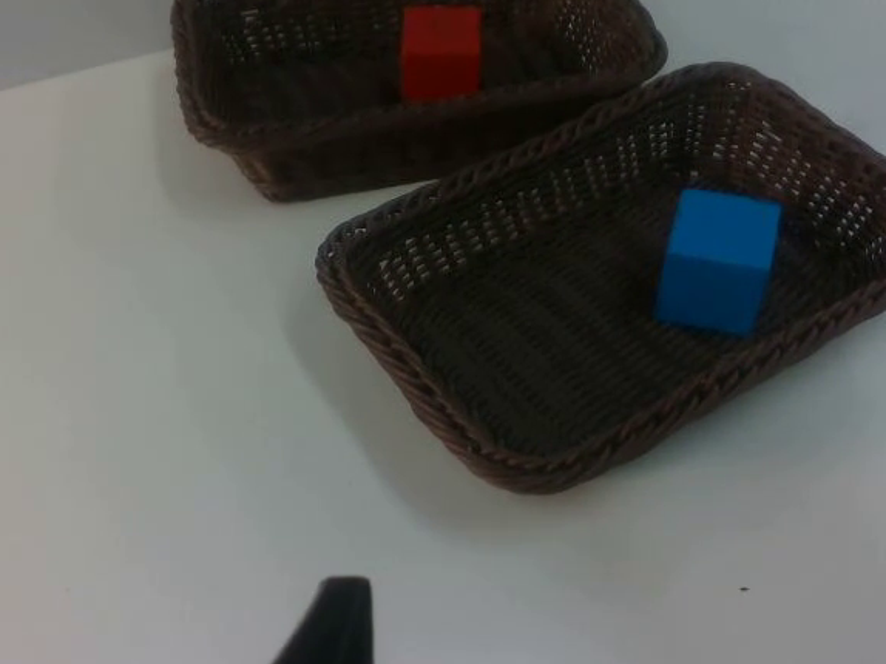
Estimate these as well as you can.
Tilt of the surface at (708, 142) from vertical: 19°
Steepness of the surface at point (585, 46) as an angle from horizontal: 61°
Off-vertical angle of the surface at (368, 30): 21°
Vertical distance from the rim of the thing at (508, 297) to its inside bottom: 2.1 in
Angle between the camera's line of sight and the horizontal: 48°
